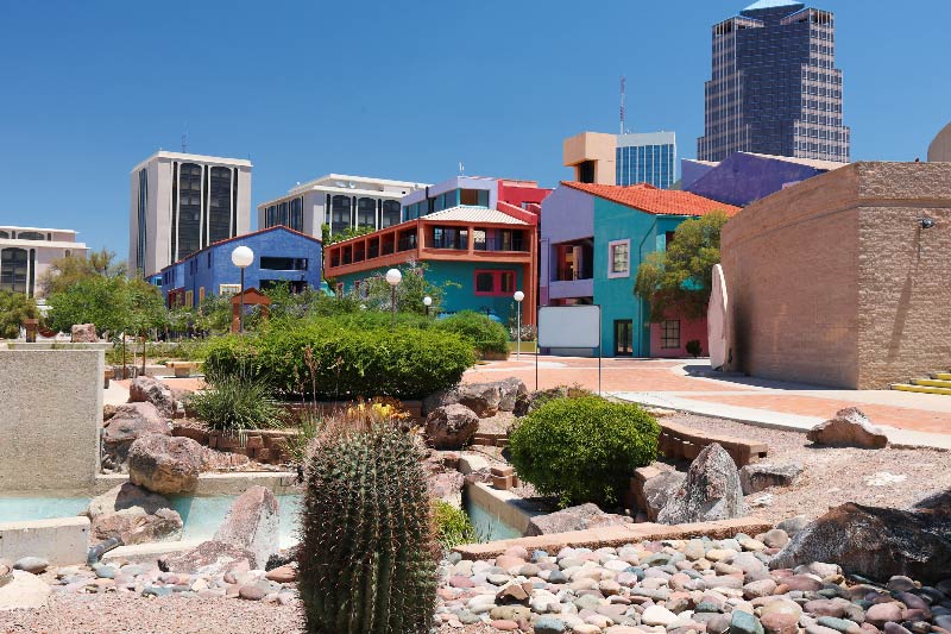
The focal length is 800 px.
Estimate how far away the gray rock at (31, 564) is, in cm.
623.0
